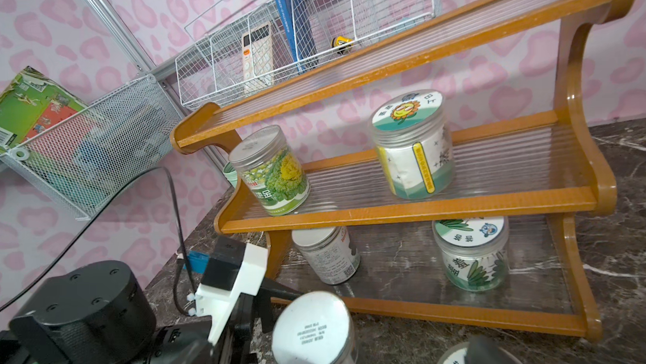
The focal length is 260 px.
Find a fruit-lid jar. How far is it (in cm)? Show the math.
Location: (411, 134)
Edges: (403, 95), (423, 197)
Apparent size = sqrt((423 - 403)**2 + (197 - 95)**2) = 104 px
Real size ~ 11.2 cm
Depth = focal length * real size / apparent size = 260 * 11.2 / 104 = 28.0 cm
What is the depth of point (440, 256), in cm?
42.5
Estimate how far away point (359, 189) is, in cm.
37.3
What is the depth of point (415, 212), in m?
0.293
